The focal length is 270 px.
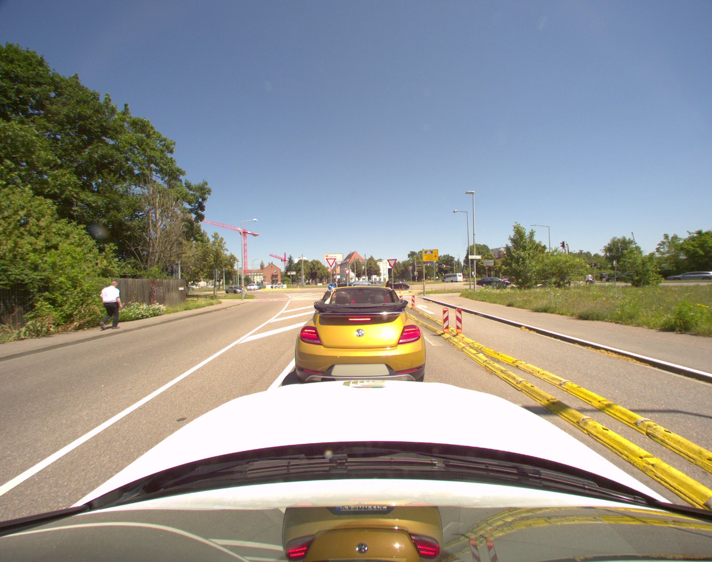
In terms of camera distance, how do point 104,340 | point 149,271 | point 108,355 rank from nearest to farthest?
point 108,355
point 104,340
point 149,271

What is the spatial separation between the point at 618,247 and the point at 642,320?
91.4 m

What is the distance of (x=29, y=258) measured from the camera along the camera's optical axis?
1096cm

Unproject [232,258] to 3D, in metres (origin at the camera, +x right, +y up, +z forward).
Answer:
(-17.28, 2.84, 35.88)

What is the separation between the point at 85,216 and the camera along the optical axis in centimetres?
1559

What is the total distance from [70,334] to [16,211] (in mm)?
6261

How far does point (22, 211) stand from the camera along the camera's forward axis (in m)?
11.6

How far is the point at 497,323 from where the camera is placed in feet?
30.2

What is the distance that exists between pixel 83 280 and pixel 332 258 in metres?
17.3

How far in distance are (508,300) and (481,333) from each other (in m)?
7.20

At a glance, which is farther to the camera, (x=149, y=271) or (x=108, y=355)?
(x=149, y=271)

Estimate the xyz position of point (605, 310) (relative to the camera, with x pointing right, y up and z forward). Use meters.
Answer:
(7.70, -0.96, 8.40)

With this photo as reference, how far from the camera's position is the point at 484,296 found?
16593 mm

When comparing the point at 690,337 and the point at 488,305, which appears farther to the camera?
the point at 488,305

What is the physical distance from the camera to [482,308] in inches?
497

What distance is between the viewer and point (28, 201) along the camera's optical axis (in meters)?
10.9

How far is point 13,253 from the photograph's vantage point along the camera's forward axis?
33.5 feet

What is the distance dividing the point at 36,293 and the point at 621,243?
4087 inches

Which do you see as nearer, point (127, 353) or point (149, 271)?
point (127, 353)

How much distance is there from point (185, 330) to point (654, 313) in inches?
590

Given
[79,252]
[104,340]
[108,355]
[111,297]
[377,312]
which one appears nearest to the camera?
[377,312]

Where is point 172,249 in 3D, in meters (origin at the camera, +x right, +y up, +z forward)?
(-12.31, 1.96, 17.36)

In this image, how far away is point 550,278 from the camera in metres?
22.7
